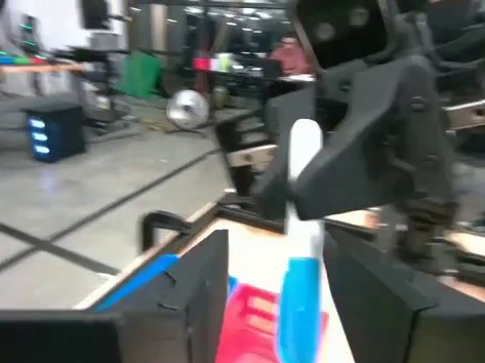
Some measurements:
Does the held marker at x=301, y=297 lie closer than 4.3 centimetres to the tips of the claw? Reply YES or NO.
YES
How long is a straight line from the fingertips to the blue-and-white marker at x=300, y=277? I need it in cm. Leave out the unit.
1.2
